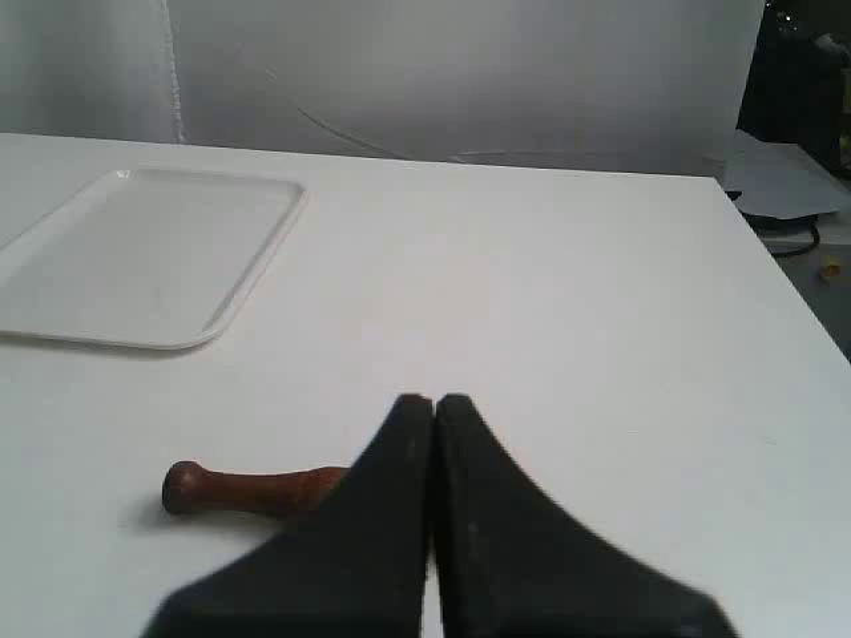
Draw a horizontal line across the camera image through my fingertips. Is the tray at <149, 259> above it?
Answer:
yes
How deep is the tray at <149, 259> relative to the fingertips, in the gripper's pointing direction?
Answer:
38.8 cm
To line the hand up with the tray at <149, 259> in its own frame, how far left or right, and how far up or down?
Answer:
20.9 cm to the left; 8.0 cm down
